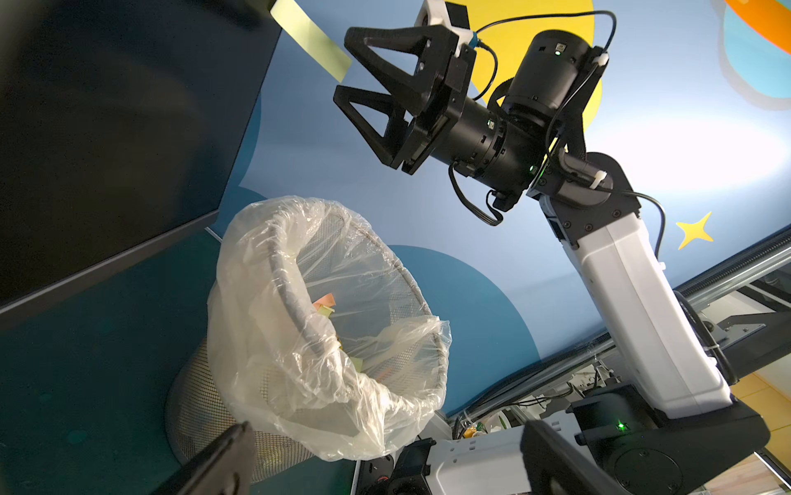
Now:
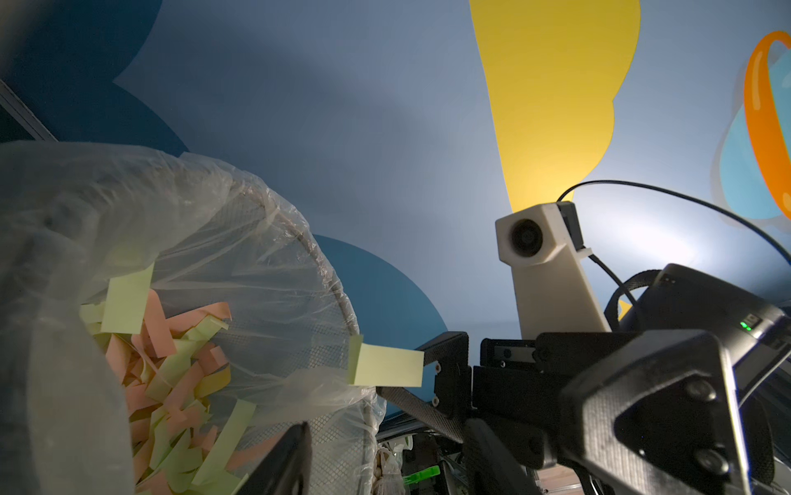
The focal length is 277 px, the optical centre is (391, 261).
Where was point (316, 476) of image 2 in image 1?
[409, 382]
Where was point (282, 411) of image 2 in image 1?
[380, 356]
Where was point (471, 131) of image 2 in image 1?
hidden
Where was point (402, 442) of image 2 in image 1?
[495, 423]
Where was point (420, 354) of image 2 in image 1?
moved
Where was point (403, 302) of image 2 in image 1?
[461, 282]
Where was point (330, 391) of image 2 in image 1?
[408, 331]
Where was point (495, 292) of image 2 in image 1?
[541, 251]
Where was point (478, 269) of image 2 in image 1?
[517, 235]
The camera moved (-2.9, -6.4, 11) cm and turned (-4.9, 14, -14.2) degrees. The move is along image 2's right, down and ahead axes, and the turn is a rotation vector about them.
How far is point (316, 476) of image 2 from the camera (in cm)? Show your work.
In image 1: (409, 382)
Lens distortion: small, but non-square pixels can throw off triangulation
Depth by eye ~ 22.4 cm
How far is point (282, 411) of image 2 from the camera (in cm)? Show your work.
In image 1: (380, 356)
Lens distortion: small, but non-square pixels can throw off triangulation
Depth by eye ~ 27.0 cm
